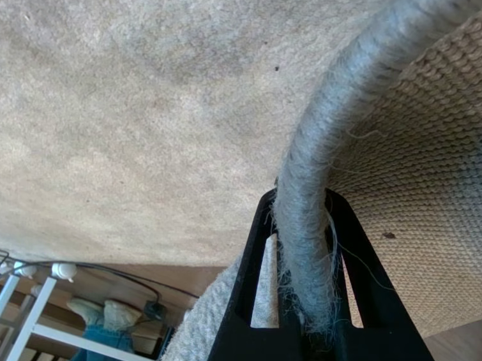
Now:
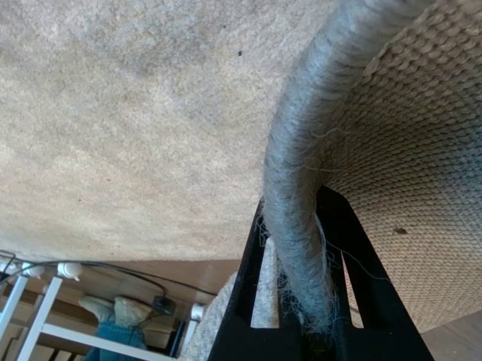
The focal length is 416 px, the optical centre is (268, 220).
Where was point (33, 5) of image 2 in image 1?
[80, 12]
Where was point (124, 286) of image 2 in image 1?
[116, 289]
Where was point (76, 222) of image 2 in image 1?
[79, 222]
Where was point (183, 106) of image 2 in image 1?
[212, 114]
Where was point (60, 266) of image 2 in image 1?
[55, 266]
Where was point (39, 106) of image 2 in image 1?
[65, 107]
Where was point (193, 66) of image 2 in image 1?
[229, 77]
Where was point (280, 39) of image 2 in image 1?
[318, 58]
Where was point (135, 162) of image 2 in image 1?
[152, 167]
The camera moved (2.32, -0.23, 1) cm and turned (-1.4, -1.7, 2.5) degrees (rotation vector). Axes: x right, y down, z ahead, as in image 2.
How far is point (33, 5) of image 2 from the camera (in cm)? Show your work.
Same point in image 1: (80, 12)
Lens distortion: small
Corrected for the turn = (80, 12) rotated by (1.4, 1.7, -2.5) degrees = (83, 10)
Parallax in x = 83 - 33 = 50 px
Pixels from centre = 83 - 268 = -185 px
Depth = (focal length * move right - pixels from centre * move ahead) / parallax = (416 * 2.32 - (-185) * 1) / 50 = (965.12 - (-185)) / 50 = 1150.12 / 50 = 23.0 cm
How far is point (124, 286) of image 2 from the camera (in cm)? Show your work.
Same point in image 1: (116, 289)
Lens distortion: small
Corrected for the turn = (116, 289) rotated by (1.4, 1.7, -2.5) degrees = (133, 284)
Parallax in x = 133 - 124 = 9 px, too small to triangulate
Estimated depth ~ 114.1 cm
